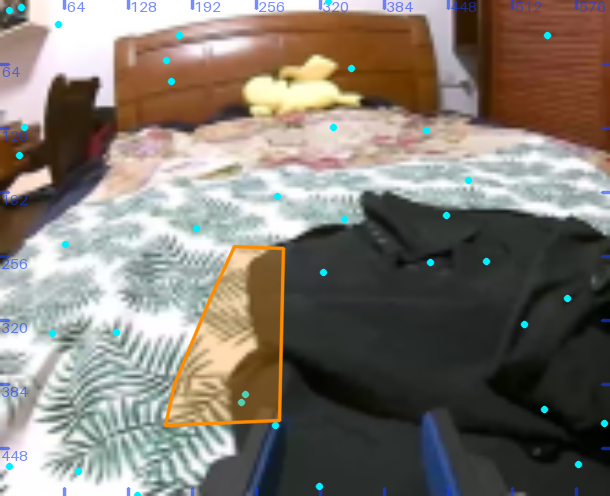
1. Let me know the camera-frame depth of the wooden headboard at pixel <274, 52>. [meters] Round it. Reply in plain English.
Its depth is about 1.79 m.
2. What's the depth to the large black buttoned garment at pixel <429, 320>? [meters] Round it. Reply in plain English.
The large black buttoned garment at pixel <429, 320> sits about 0.31 m away.
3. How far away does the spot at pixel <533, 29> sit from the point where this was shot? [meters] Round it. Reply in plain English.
1.29 m or so.
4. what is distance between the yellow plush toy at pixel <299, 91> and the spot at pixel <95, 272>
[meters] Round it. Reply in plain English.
It comes to 1.36 m.
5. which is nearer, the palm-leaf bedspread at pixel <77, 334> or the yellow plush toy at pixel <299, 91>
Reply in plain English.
Closer: the palm-leaf bedspread
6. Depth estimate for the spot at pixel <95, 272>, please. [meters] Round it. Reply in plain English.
Looks like 0.52 m.
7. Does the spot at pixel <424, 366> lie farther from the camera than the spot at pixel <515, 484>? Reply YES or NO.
YES.
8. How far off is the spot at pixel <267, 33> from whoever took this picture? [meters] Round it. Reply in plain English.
About 1.78 m from the camera.
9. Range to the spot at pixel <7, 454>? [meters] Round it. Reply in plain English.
Looks like 0.23 m.
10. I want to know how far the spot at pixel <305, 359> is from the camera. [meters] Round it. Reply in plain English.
It's 0.28 m away.
